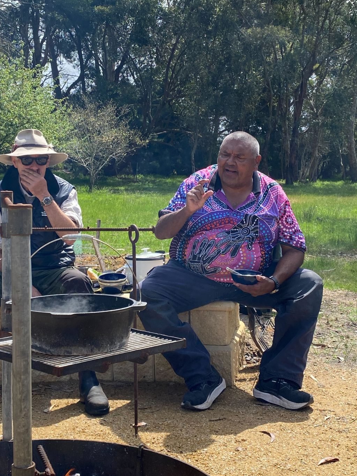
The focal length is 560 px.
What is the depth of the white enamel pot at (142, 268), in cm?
416.4
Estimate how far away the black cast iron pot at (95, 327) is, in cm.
176.2
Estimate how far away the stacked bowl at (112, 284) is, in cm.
379.9
